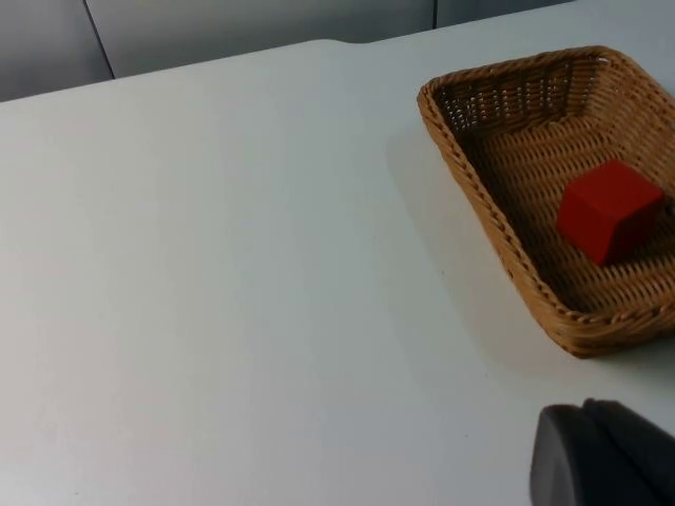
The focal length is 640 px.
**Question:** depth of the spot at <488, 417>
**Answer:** 43.0 centimeters.

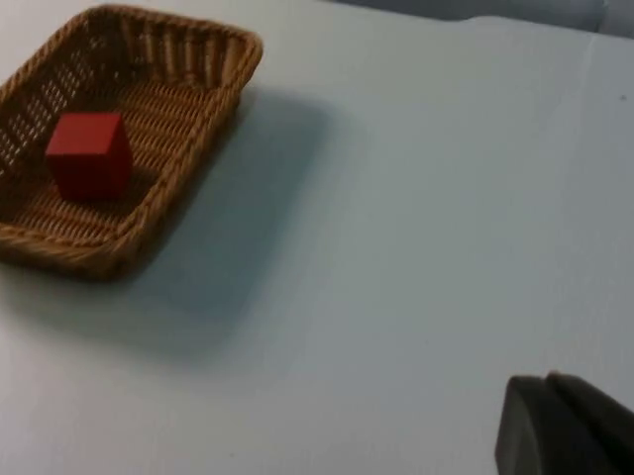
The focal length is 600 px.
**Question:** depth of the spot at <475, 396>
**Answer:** 41.2 centimeters.

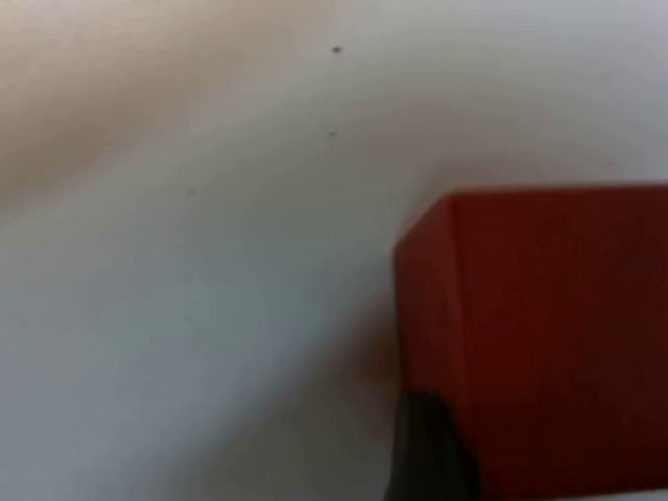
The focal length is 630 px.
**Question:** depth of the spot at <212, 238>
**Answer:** 14.6 centimeters.

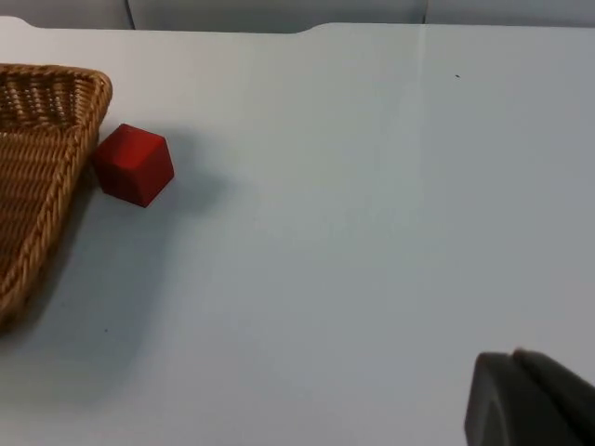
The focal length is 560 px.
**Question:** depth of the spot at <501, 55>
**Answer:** 68.7 centimeters.

